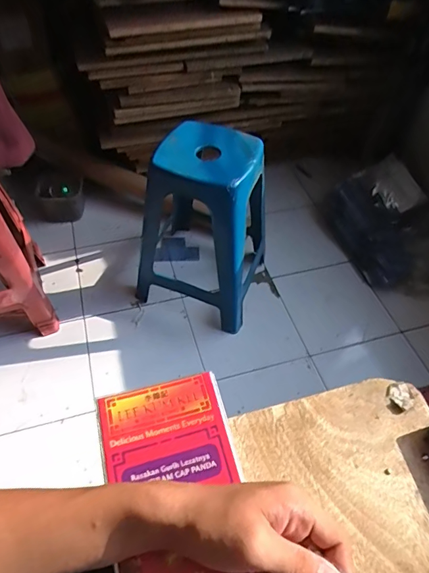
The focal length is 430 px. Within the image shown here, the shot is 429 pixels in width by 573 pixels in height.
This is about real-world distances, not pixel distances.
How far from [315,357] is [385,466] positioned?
950 mm

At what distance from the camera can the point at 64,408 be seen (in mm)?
1198

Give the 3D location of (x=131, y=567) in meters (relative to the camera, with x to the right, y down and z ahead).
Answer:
(-0.062, 0.210, 0.320)

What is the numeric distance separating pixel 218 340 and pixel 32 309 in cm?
57.4

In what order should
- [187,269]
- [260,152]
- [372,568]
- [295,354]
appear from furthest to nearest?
[187,269], [295,354], [260,152], [372,568]

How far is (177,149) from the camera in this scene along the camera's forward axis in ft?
3.788

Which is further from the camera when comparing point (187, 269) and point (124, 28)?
point (187, 269)

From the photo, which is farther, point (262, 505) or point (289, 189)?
point (289, 189)

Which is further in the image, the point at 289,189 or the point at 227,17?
the point at 289,189

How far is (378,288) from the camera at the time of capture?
1.518 m

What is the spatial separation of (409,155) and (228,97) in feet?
2.602

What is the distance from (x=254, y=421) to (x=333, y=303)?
3.741ft

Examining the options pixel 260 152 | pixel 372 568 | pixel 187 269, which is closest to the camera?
pixel 372 568

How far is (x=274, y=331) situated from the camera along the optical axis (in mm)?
1396

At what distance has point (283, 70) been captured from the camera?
157.7cm

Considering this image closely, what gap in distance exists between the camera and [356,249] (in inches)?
65.69

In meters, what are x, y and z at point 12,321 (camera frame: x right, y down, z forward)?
(-0.615, 0.107, 1.300)

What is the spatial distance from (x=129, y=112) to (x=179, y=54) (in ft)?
0.880

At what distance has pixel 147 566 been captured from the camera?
0.322 metres

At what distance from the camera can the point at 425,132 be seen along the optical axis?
169.7cm

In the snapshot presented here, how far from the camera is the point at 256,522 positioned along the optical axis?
271mm

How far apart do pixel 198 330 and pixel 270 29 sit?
40.69 inches

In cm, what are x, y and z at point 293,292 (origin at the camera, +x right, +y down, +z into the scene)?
(28.2, 2.0, 153.4)
